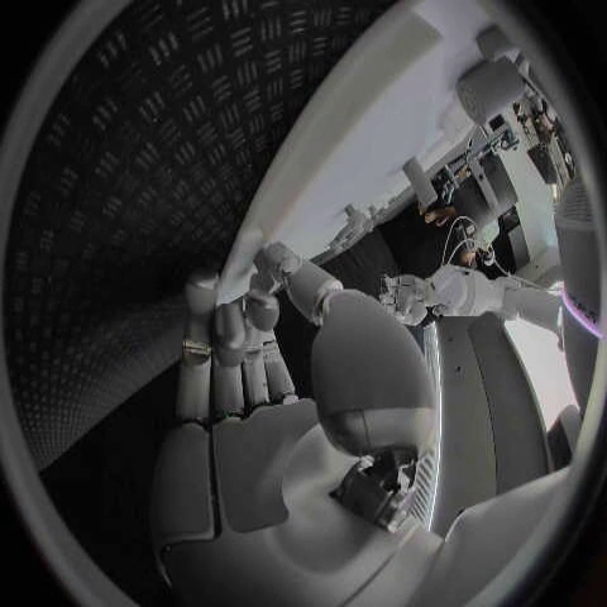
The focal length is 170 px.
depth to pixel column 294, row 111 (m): 0.049
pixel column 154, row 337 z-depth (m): 0.115
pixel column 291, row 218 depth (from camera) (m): 0.080
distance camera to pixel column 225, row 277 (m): 0.120
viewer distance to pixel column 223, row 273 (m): 0.119
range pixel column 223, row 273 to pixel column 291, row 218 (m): 0.067
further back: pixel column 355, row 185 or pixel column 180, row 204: pixel column 355, row 185
